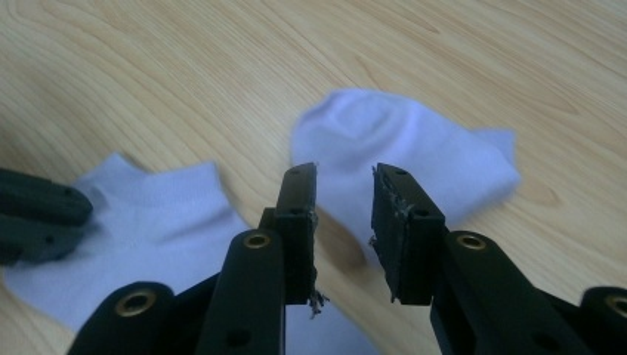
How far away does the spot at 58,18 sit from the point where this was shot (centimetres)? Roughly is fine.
22
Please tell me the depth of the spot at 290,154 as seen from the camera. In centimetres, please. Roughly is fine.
18
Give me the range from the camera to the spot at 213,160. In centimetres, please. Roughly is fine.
17
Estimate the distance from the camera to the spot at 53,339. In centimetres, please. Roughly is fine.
13
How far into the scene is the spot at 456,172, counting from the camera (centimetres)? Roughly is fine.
15
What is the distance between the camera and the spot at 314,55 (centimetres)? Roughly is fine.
21
